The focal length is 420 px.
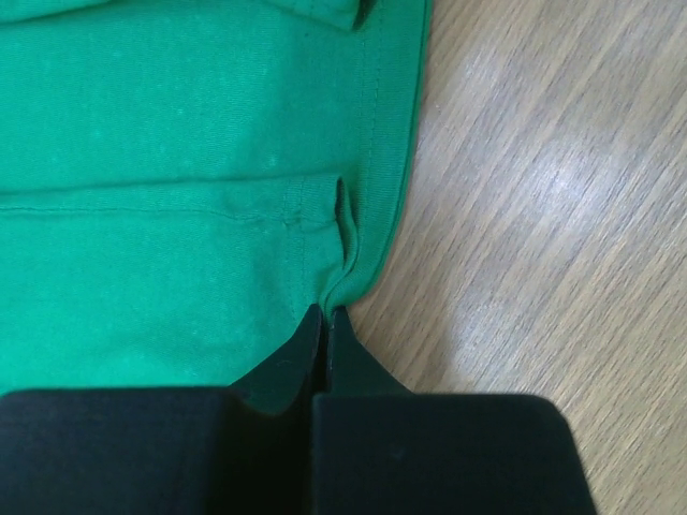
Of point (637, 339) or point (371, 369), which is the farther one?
point (637, 339)

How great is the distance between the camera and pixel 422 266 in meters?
0.15

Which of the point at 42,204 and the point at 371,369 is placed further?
the point at 42,204

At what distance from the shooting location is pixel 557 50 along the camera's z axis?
0.427ft

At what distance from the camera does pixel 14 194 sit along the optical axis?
0.568 feet

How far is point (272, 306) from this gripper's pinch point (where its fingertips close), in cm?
2.4

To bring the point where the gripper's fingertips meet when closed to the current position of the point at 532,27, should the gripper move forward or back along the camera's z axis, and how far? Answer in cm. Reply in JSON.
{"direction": "back", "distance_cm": 1.9}

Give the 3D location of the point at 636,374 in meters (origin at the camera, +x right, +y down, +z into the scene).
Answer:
(0.097, 0.038, 0.140)

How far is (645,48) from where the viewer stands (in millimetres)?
126

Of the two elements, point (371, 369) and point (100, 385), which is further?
point (100, 385)

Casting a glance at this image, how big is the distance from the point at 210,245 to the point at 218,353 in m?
0.04

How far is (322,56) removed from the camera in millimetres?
143

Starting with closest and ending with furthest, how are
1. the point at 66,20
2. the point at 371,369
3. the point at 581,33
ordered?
the point at 371,369, the point at 581,33, the point at 66,20

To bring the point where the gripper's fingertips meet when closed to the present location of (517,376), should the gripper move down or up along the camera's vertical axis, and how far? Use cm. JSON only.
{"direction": "down", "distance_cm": 2.3}

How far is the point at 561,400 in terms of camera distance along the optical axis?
145mm

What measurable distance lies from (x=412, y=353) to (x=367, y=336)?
0.02 m

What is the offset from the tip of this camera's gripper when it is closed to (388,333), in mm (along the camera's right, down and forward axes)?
(21, 9, 4)

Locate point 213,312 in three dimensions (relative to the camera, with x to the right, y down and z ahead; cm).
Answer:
(-5.2, 1.9, 16.3)

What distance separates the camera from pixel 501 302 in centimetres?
14.4

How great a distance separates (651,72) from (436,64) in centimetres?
6.4

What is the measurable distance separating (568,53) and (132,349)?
192 mm

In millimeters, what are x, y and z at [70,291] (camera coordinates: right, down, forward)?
(-116, 12, 174)

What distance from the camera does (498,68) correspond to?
0.13 m

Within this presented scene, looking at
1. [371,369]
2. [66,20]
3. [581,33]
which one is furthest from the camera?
[66,20]

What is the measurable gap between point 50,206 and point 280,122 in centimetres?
10.3

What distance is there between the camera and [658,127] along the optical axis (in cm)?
12.8

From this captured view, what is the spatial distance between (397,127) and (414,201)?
0.03 meters
